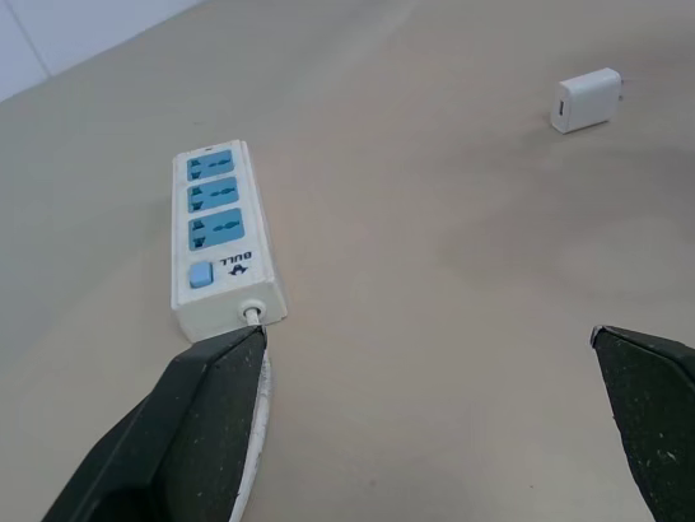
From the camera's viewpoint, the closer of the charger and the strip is the strip.
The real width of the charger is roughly 3.7 cm.
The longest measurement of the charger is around 5.2 cm.
